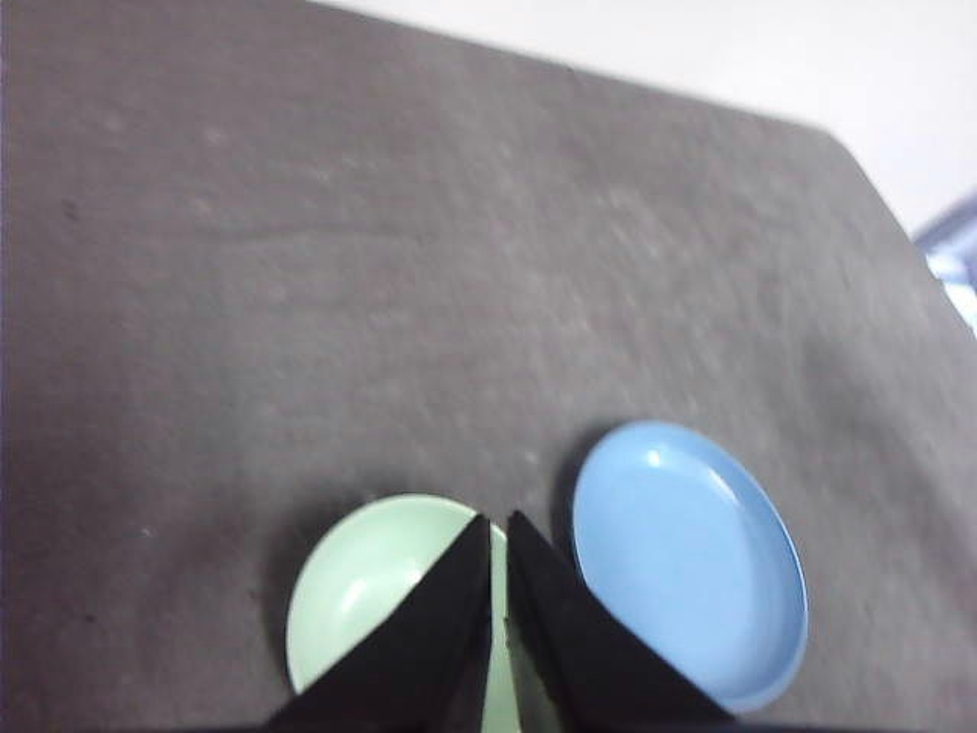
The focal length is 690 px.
How far sideways must you move the gripper to be aligned with the blue plate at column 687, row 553, in centimetres? Answer: right by 13.6 centimeters
How far into the scene is the blue plate, counting from the camera, in centimetres? Answer: 50.9 centimeters
Relative to the claw's center line in the wrist camera, how far up or down is the blue plate, in centimetres? Answer: down by 23.5 centimeters
